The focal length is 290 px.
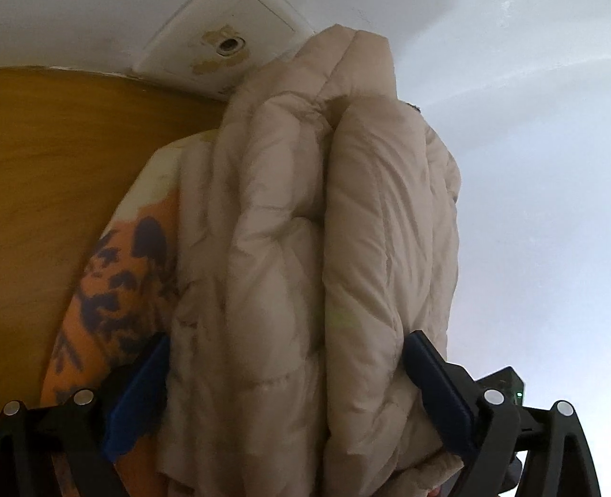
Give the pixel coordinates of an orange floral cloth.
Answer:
(119,260)

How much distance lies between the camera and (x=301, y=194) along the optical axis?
0.10 metres

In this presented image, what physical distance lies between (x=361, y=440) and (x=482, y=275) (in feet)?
1.71

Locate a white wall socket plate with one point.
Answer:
(223, 41)

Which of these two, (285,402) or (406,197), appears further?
(406,197)

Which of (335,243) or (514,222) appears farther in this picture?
(514,222)

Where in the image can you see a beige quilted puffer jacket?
[314, 250]

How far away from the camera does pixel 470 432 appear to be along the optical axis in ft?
0.20

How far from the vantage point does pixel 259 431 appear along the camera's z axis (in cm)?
6.9

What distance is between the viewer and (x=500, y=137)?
1.357ft

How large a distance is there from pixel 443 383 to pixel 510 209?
500mm

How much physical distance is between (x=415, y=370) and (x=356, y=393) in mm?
27

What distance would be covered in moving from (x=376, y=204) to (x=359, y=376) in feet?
0.17

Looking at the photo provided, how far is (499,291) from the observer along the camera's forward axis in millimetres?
473

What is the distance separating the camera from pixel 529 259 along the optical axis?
43.3cm

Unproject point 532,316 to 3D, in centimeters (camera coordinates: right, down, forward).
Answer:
(46.1, 12.9, 44.5)

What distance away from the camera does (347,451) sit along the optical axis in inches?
2.81

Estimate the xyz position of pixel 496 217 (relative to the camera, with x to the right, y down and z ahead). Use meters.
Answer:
(0.352, -0.060, 0.451)

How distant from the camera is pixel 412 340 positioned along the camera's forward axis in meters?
0.10

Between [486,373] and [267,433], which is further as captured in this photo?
[486,373]
